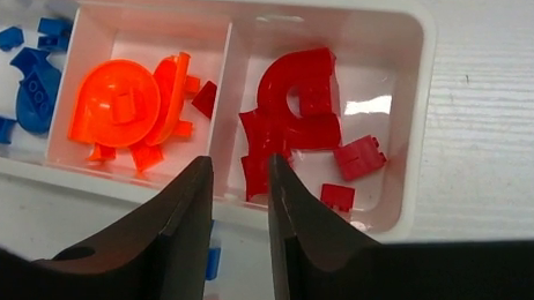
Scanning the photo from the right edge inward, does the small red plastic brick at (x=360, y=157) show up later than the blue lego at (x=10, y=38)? no
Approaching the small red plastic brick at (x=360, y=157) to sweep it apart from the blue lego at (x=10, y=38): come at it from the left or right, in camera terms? left
